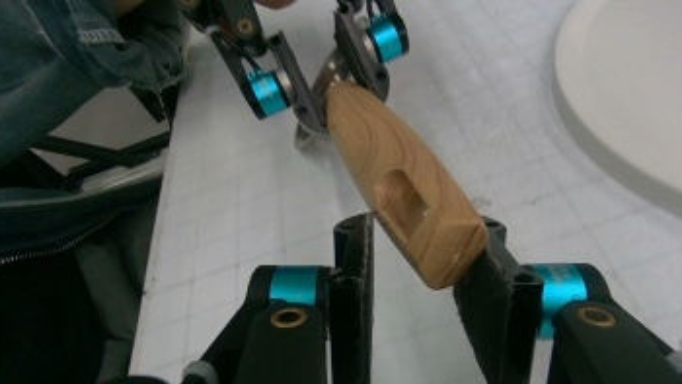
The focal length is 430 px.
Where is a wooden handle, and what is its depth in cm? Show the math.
Position in the image: (419, 203)
Edge pixels: (368, 204), (433, 154)
Size in the image = √((433 − 368)² + (204 − 154)²) = 82 px
Actual size ≈ 1.8 cm
Distance = focal length × actual size ÷ size in the image = 430 × 1.8 ÷ 82 = 9.4 cm
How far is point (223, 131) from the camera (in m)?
0.27
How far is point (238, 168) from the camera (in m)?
0.24
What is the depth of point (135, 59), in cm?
29.2
